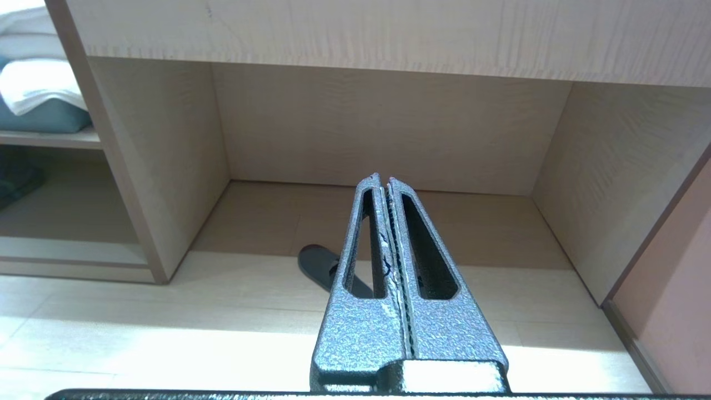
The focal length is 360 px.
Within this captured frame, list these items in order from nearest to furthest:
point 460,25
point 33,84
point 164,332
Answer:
point 460,25 → point 33,84 → point 164,332

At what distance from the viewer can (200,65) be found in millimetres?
1059

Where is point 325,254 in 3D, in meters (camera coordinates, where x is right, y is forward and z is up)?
(-0.093, 1.079, -0.162)

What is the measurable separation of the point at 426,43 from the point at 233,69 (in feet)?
2.330

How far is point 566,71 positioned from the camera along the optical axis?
612 mm

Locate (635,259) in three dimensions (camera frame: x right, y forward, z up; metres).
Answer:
(0.669, 0.843, -0.139)

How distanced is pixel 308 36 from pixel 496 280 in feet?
2.700

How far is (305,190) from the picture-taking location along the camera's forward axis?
134.8 centimetres

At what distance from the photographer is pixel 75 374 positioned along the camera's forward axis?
0.779 m

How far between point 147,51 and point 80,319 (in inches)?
27.58

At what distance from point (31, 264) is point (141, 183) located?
1.485 feet

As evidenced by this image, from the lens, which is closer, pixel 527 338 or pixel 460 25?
pixel 460 25

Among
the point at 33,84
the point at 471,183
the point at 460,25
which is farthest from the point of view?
the point at 471,183

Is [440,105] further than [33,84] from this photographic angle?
Yes

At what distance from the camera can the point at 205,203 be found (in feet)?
3.866

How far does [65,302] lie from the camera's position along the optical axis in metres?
0.926

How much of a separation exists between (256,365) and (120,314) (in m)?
0.394

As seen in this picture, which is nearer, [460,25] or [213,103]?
[460,25]

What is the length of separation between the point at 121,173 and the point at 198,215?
0.374 meters

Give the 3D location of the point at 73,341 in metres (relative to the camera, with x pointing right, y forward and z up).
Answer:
(-0.667, 0.838, -0.334)

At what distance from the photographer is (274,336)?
2.851 feet

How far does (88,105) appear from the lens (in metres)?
0.685

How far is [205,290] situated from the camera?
3.193 feet
